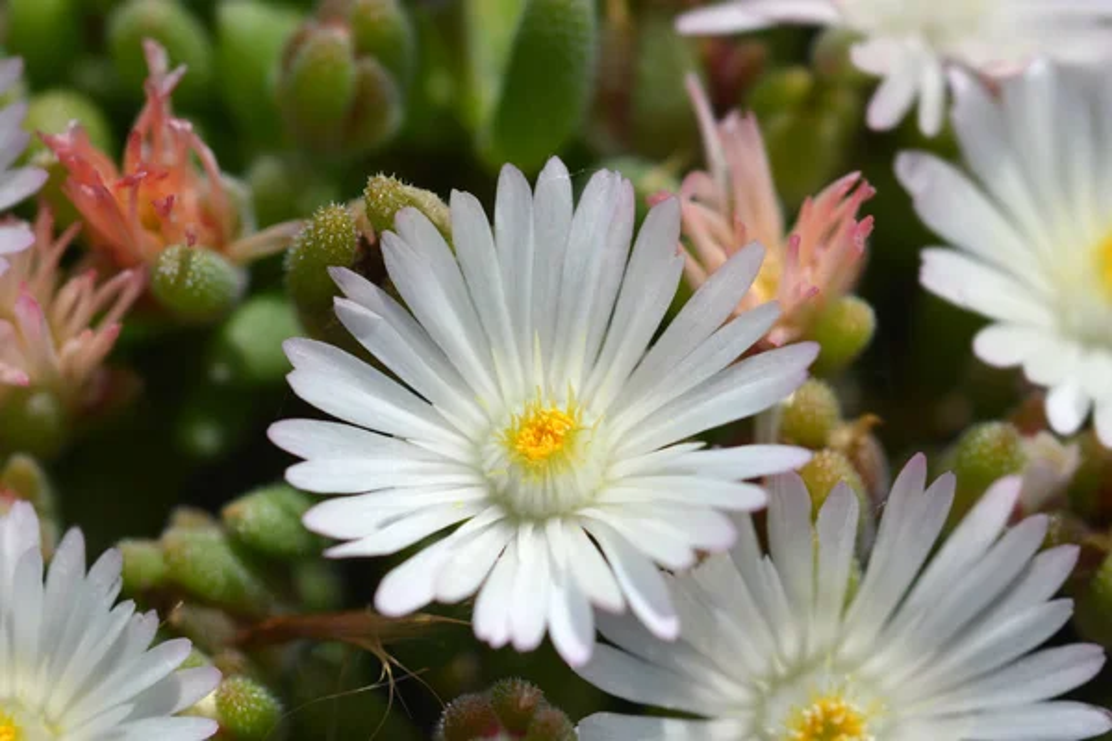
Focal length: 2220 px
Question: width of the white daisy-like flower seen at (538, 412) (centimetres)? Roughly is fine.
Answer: About 3 cm, judging by the image.

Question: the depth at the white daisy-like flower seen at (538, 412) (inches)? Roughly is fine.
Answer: 5 in from the camera.

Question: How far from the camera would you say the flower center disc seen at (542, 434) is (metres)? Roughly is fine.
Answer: That's 0.13 m.

